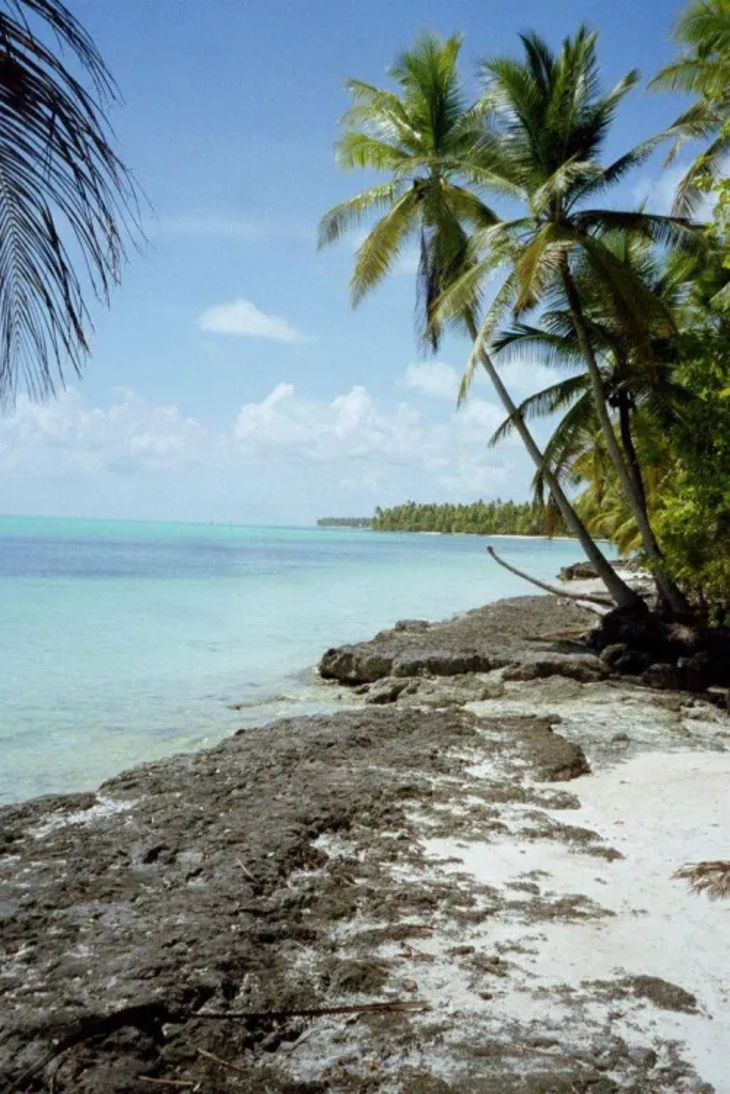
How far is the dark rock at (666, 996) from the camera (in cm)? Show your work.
Opposite edges: (627, 979), (698, 1010)
Physical span ≈ 31.6 cm
Span in the image = √((698 - 627)² + (1010 - 979)²) = 77 px
Focal length ≈ 800 px
Distance from the camera = focal length × physical span / span in the image = 800 × 31.6 / 77 = 328.3 cm
